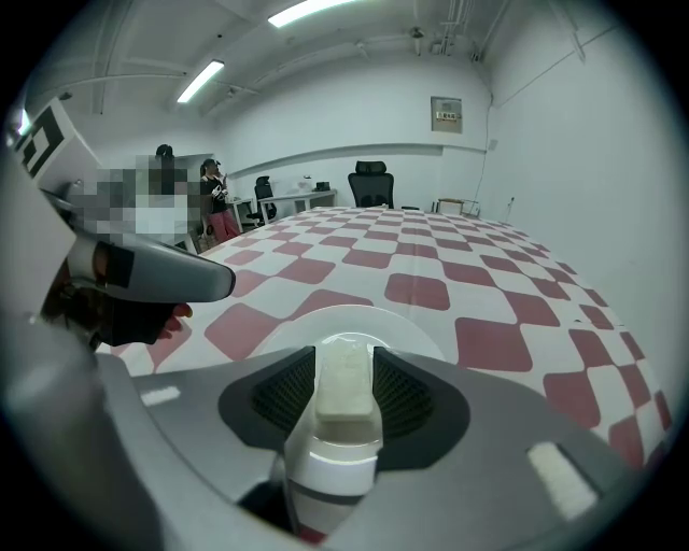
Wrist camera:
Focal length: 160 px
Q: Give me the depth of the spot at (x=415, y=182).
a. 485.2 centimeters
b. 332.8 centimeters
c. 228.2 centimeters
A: c.
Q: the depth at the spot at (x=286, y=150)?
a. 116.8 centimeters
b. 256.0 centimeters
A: b.
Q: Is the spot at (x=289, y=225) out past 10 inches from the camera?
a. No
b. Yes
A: b.
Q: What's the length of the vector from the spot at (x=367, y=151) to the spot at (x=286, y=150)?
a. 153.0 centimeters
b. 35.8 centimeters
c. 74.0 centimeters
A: a.
